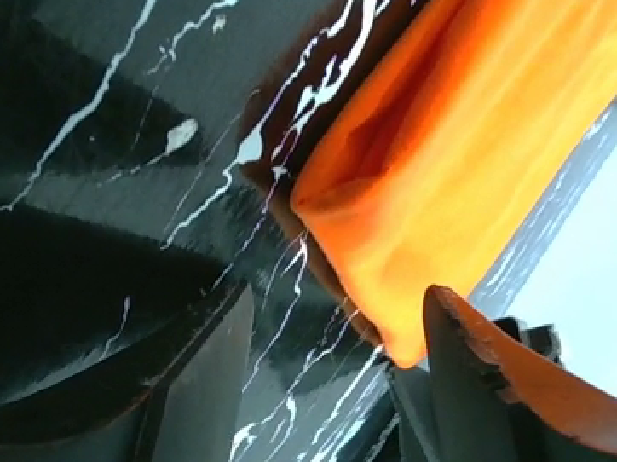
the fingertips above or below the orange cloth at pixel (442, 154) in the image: Below
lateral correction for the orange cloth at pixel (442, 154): Right
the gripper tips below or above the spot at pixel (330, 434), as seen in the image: Above
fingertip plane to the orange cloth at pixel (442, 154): 0.032 metres
